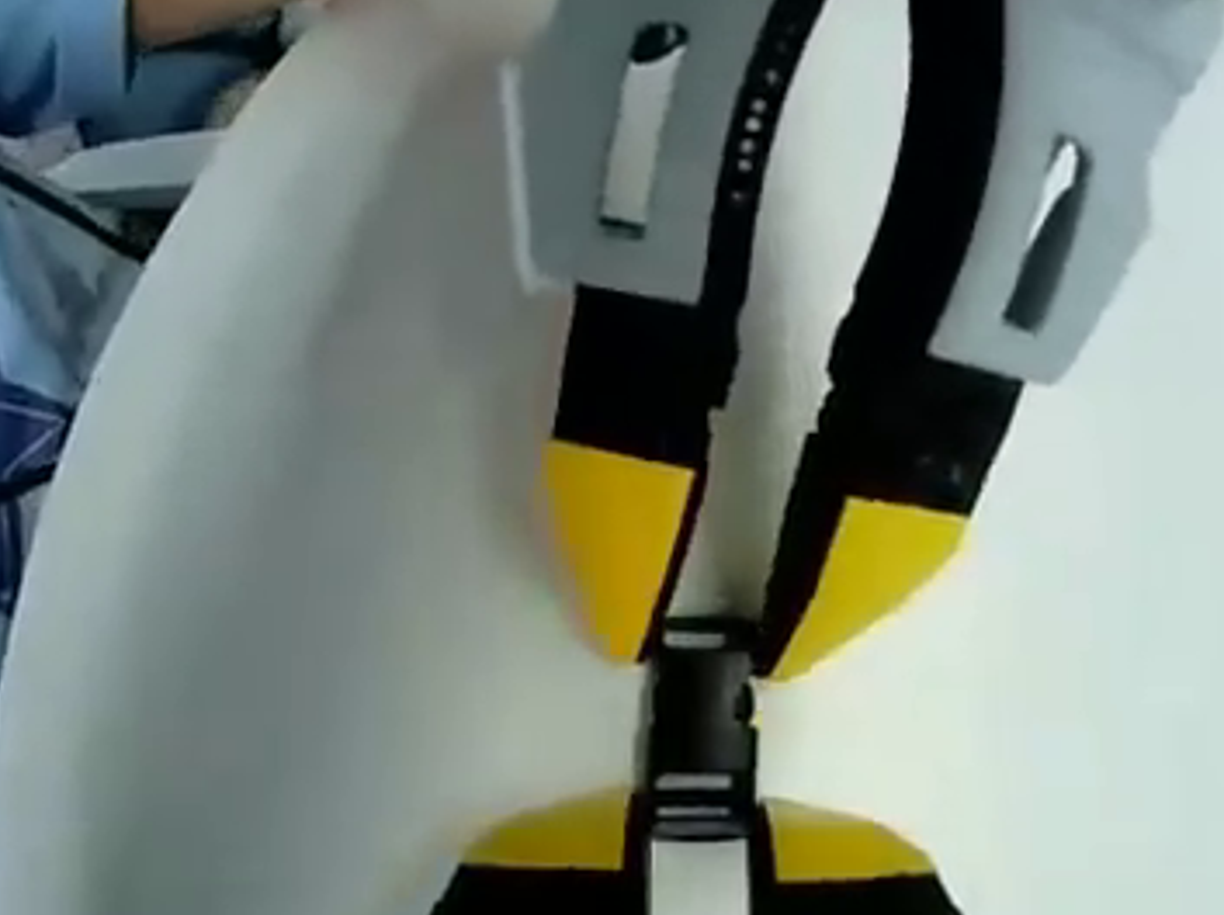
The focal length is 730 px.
How wide is the small black plastic buckle, for grasping purposes? A rough figure will do. Don't use digits.
Two centimetres.
